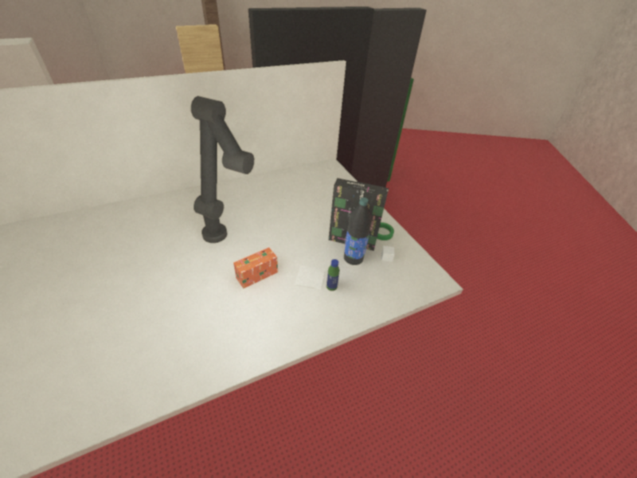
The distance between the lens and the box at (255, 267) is 1.2 metres.
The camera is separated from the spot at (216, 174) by 1.3 metres.
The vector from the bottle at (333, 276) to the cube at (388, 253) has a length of 0.3 metres.
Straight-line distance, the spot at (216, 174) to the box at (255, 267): 0.4 metres.
